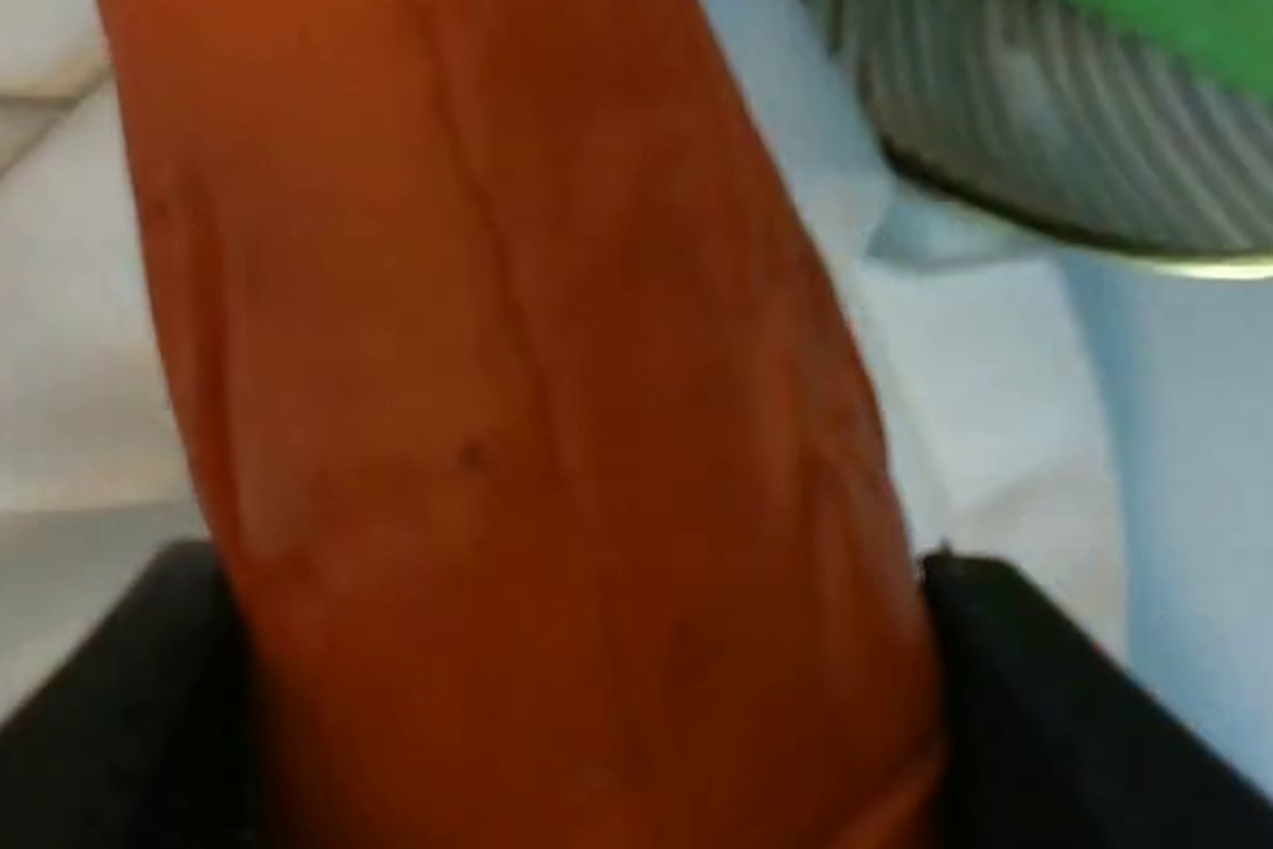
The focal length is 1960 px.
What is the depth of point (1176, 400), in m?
0.284
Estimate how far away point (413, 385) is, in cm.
9.5
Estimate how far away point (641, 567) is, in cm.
9.3
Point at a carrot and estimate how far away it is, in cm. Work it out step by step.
Position in the image: (448, 166)
Endpoints: (145, 249), (744, 112)
Size in pixels = √((744 - 145)² + (249 - 112)²) = 614 px
True size ≈ 3.2 cm
Depth = focal length · true size / size in pixels = 1960 · 3.2 / 614 = 10.2 cm
